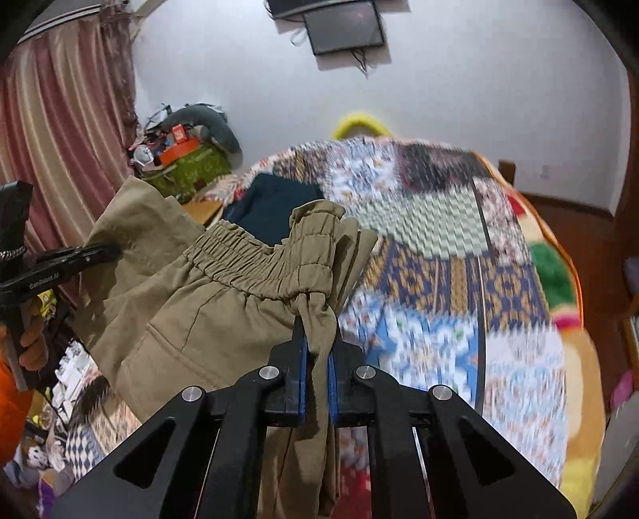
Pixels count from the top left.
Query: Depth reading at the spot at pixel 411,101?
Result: 107.8 cm.
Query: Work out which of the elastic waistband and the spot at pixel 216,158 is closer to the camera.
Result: The elastic waistband.
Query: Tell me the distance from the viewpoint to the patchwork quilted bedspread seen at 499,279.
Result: 27.8 cm.
